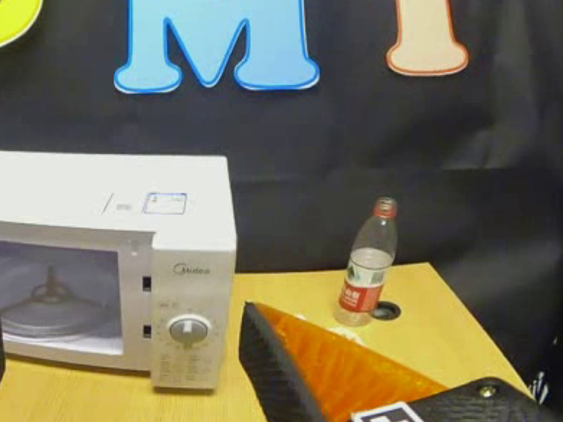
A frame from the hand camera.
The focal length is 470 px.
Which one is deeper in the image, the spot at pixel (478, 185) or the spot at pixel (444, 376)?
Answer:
The spot at pixel (478, 185), it's more distant.
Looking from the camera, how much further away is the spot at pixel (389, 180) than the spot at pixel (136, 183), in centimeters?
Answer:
Roughly 28.4 cm farther from the camera.
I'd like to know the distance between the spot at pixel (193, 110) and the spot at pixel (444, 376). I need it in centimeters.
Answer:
Roughly 61.0 cm.
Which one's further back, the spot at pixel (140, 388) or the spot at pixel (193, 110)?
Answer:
The spot at pixel (193, 110).
